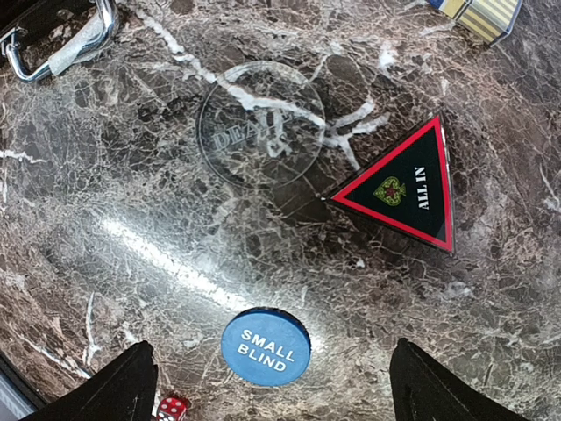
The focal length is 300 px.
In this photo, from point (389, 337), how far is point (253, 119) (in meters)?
0.128

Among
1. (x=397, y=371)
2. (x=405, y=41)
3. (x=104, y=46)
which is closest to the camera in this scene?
(x=397, y=371)

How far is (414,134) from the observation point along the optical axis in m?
0.116

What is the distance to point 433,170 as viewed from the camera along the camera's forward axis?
117 mm

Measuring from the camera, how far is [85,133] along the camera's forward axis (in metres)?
0.157

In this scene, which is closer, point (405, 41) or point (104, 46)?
point (405, 41)

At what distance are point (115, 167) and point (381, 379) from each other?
19.2 centimetres

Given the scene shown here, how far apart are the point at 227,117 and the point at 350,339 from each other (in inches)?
5.00

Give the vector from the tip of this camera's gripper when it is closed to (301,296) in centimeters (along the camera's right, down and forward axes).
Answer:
(1.4, -1.0, 5.1)

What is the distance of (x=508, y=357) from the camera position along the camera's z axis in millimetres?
126

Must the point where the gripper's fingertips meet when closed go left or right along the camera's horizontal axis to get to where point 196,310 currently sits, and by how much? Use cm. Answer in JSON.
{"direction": "left", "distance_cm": 4.2}

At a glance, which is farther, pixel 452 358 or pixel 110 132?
pixel 110 132

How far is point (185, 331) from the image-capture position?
159mm

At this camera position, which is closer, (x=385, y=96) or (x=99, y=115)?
(x=385, y=96)

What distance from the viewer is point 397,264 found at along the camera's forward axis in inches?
5.28

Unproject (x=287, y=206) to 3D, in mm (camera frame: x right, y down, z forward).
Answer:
(7, -2, 140)

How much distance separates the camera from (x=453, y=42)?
0.115 m

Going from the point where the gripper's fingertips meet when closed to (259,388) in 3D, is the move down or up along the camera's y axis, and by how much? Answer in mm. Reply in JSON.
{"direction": "down", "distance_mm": 53}

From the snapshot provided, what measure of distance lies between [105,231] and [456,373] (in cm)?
22.3

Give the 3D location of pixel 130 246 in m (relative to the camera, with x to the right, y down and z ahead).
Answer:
(-0.082, 0.020, 0.159)

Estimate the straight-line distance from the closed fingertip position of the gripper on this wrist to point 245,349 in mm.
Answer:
62

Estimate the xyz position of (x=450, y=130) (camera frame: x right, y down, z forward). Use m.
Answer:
(0.084, -0.038, 0.122)

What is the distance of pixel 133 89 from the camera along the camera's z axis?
0.148m

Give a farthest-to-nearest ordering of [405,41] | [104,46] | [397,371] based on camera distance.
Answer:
[104,46] > [405,41] > [397,371]

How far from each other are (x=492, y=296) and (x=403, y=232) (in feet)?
0.229

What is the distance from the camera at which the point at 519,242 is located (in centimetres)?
12.0

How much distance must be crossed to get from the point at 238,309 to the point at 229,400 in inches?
2.67
